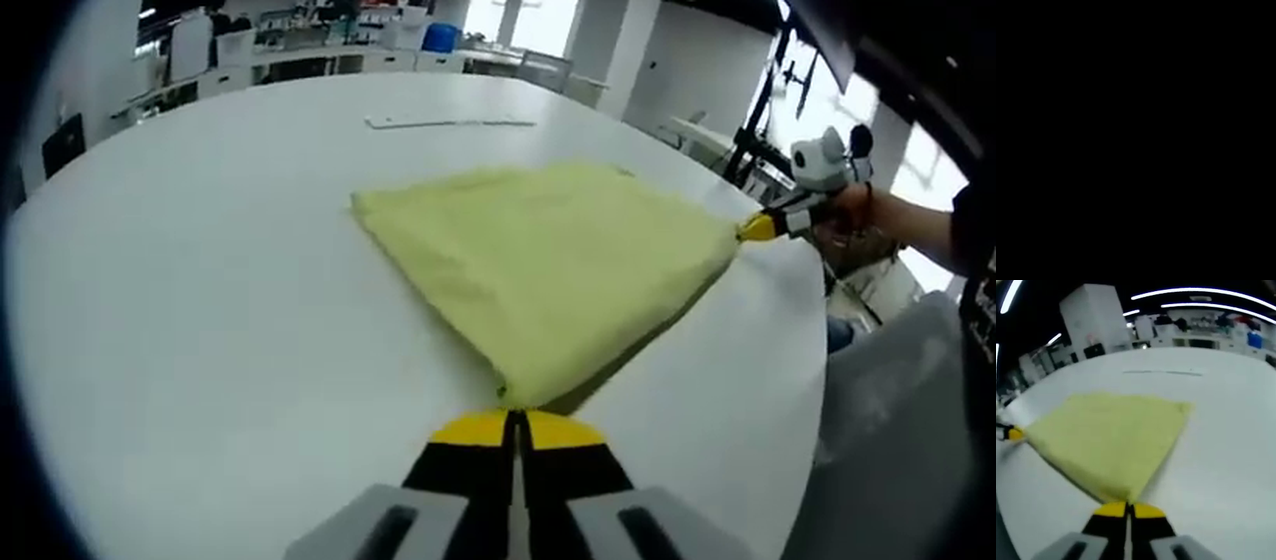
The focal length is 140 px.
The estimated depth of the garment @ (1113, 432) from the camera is 203 mm.
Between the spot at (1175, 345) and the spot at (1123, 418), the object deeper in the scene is the spot at (1175, 345).
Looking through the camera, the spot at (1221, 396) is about 263 mm away.
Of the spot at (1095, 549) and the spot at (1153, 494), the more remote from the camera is the spot at (1153, 494).
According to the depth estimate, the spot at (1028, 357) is 4027 mm from the camera.
